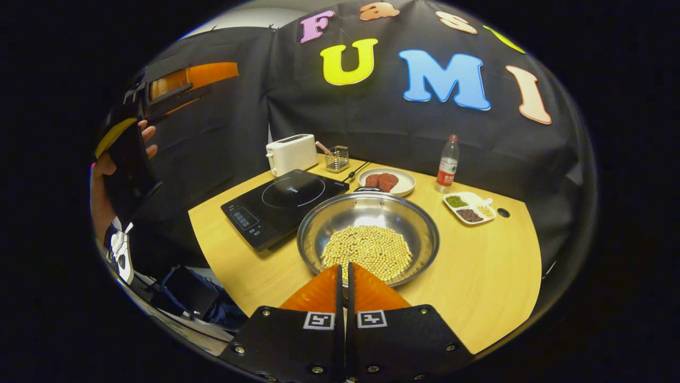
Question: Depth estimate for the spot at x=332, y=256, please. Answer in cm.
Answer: 30.8 centimetres

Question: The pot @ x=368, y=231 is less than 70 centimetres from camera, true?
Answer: Yes

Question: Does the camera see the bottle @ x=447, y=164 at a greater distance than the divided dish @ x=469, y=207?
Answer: Yes

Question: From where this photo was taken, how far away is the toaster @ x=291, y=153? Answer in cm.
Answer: 64.2 centimetres

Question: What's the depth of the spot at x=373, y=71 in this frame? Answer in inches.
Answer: 21.7 inches

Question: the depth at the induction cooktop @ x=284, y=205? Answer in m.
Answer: 0.414 metres

